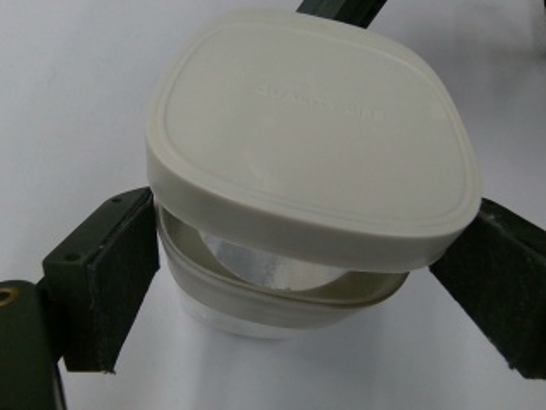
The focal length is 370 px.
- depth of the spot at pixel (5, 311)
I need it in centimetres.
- around 6.2 cm
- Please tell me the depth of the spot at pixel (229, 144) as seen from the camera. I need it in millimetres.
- around 75 mm
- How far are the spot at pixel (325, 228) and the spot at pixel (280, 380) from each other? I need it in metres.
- around 0.134 m
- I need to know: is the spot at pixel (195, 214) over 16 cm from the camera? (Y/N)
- N
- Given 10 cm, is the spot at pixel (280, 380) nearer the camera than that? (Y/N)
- N
